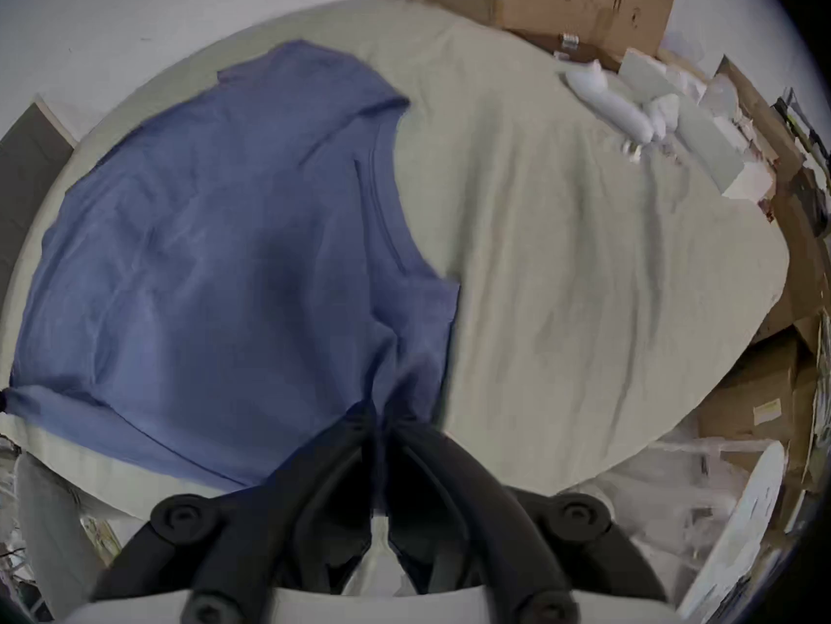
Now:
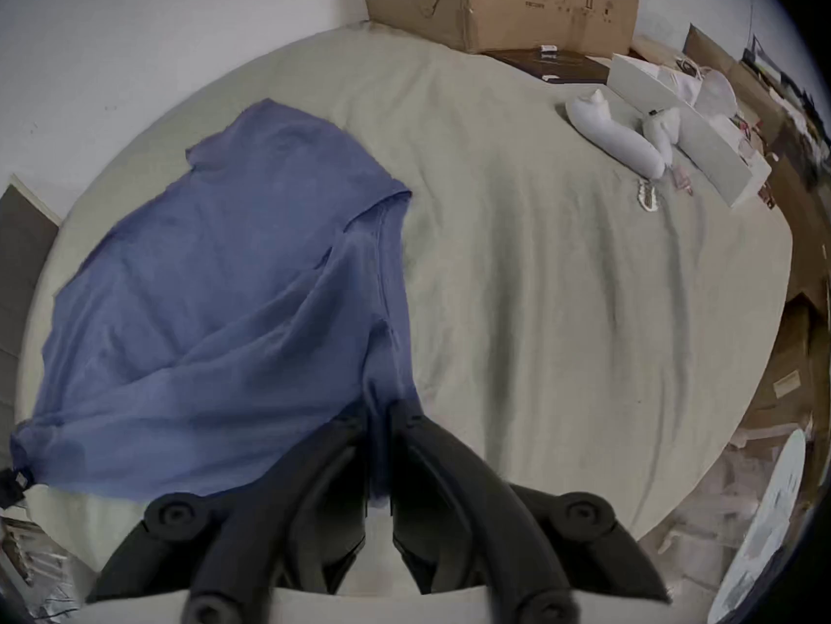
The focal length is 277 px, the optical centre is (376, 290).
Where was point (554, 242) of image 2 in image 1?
[528, 153]
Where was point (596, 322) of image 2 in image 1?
[561, 216]
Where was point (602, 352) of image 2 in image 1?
[566, 240]
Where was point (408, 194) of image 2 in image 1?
[407, 102]
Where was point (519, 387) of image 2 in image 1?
[479, 245]
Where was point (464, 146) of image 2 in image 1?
[465, 83]
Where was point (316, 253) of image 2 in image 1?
[319, 134]
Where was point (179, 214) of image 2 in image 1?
[203, 114]
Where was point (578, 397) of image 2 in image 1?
[540, 269]
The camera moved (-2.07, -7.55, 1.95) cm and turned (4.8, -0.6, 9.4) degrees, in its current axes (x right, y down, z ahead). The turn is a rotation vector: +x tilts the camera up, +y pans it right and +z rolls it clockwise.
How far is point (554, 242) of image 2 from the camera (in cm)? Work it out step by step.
Match in image 1: (528, 153)
Lens distortion: too large to triangulate
Estimated depth ≈ 16.4 cm
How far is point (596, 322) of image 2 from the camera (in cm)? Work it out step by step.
Match in image 1: (561, 216)
Lens distortion: too large to triangulate
Estimated depth ≈ 13.6 cm
